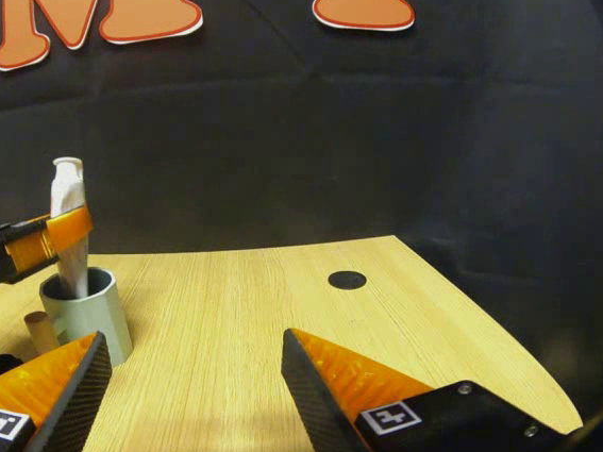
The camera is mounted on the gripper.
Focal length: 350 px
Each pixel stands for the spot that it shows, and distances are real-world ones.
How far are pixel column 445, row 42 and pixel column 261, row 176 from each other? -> Roughly 393 millimetres in a straight line.
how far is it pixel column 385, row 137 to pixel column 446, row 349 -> Approximately 347 millimetres.
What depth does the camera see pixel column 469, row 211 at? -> About 596 millimetres from the camera.
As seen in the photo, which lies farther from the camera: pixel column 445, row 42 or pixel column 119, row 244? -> Pixel column 119, row 244 is more distant.
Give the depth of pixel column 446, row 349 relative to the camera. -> That's 314 millimetres.
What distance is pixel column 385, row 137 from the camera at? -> That's 504 millimetres.
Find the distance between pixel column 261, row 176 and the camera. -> About 509 millimetres from the camera.
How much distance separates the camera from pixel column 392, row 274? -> I'd estimate 483 millimetres.
